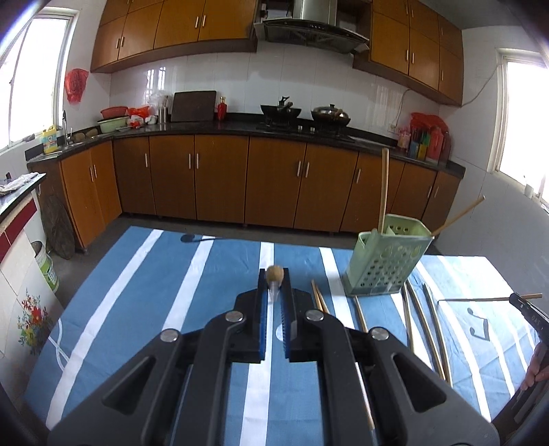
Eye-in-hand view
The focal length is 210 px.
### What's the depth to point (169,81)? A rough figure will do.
1.5 meters

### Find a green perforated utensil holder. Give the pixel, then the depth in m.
(386,262), 0.3 meters

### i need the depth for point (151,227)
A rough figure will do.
1.5 meters

